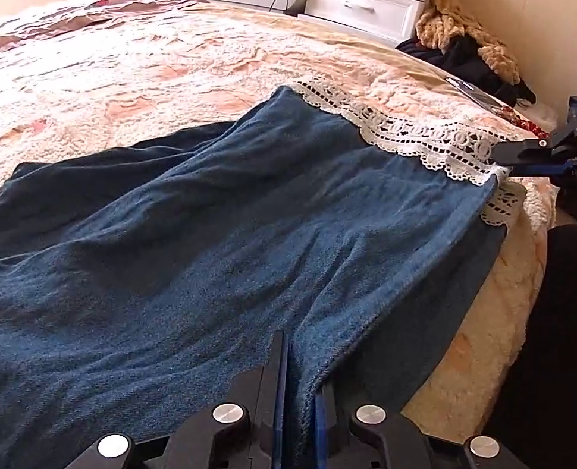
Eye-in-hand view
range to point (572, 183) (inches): 8.5
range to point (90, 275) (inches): 5.1
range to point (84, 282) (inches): 5.0
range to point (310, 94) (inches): 11.5
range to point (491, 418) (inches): 5.8
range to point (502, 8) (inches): 44.7
